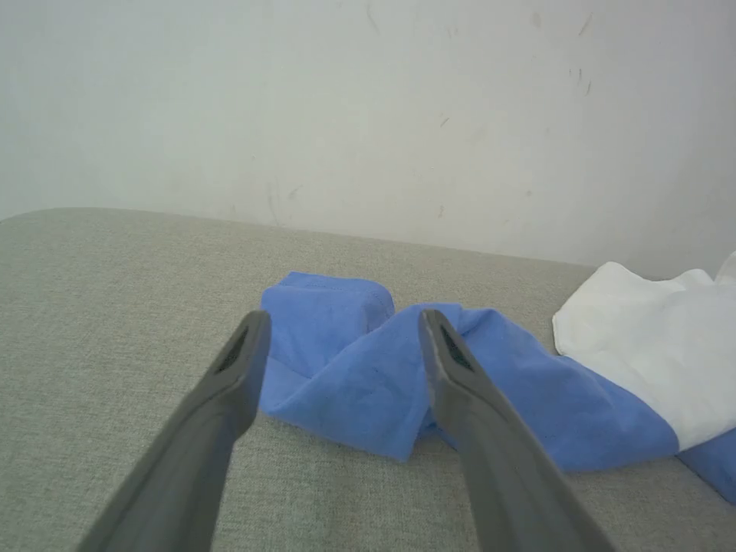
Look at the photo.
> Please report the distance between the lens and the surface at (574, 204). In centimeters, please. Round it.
About 59 cm.
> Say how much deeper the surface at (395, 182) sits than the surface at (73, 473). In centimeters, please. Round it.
About 40 cm.
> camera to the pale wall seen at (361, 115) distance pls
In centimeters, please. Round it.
About 51 cm.
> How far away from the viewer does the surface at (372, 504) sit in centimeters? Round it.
About 18 cm.
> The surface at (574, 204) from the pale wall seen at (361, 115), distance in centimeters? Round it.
About 36 cm.
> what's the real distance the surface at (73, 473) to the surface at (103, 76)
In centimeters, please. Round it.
About 52 cm.
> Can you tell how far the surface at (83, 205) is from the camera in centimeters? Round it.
About 57 cm.
